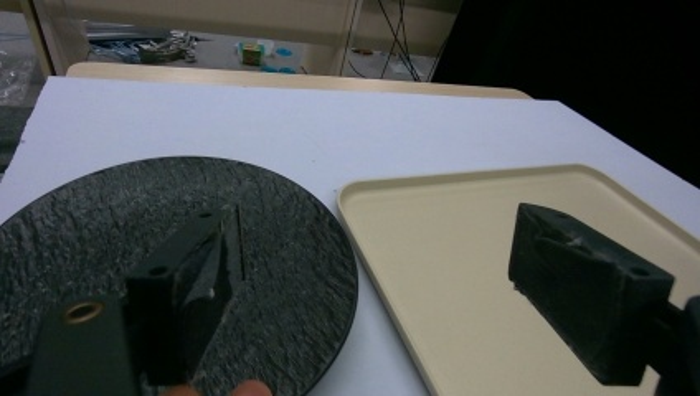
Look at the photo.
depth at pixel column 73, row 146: 11.8 in
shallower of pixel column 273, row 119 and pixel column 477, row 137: pixel column 273, row 119
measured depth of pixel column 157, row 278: 2.5 in
